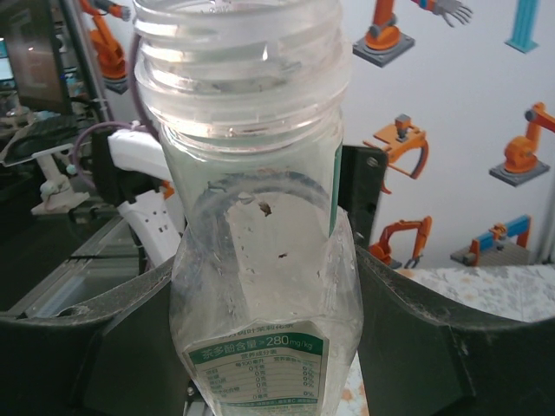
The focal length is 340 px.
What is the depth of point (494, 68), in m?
0.678
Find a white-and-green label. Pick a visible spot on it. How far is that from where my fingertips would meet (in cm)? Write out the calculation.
Where the fingertips would meet: pixel (275, 250), depth ≈ 14.9 cm
White-and-green label: pixel (264, 370), depth ≈ 10.5 cm
Forward = object depth − fingertip depth = 10.5 − 14.9 = -4.4 cm
Right of the fingertips ≈ -0.3 cm
Down from the fingertips ≈ 3.1 cm
Distance = √(forward² + right² + down²) = √((-4.4)² + (-0.3)² + 3.1²) = 5.4 cm
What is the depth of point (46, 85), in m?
0.646
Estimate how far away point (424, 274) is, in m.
0.807
